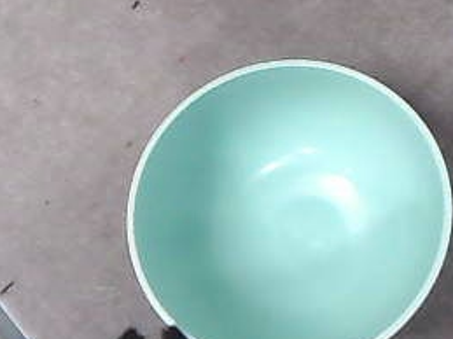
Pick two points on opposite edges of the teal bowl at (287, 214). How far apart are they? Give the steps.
True size ≈ 11.8 cm
Edges: (178, 106), (400, 327)
Size in the image = √((400 - 178)² + (327 - 106)²) = 313 px
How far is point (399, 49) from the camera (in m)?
0.353
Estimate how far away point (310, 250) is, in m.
0.337
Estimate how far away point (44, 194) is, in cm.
38.8
